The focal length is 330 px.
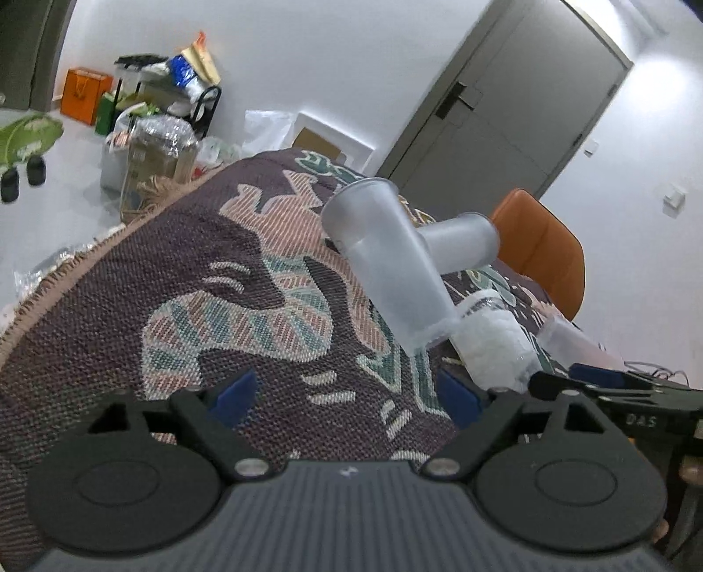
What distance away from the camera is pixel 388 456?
19.2 centimetres

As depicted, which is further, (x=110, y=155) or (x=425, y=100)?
(x=425, y=100)

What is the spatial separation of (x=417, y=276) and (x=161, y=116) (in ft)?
4.432

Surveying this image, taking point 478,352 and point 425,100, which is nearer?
point 478,352

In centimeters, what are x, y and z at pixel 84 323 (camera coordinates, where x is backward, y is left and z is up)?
(-14.3, 15.2, -1.7)

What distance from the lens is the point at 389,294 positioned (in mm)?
260

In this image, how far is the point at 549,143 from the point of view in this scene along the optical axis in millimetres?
1446

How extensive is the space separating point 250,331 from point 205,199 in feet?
0.500

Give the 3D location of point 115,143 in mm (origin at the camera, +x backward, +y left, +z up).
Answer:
(-1023, 994, 639)

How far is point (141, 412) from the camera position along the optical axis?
0.245 feet

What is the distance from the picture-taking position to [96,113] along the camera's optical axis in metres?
1.351

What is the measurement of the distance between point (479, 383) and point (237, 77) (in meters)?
1.832

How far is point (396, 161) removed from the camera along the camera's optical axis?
64.87 inches

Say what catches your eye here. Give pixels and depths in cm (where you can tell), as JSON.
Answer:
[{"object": "clear bottle", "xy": [492, 346]}, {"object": "frosted tumbler", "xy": [391, 269], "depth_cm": 25.9}]

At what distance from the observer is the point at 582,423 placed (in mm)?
72

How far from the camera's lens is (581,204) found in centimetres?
128.9

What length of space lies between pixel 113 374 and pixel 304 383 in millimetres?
117

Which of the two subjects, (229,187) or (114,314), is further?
(229,187)
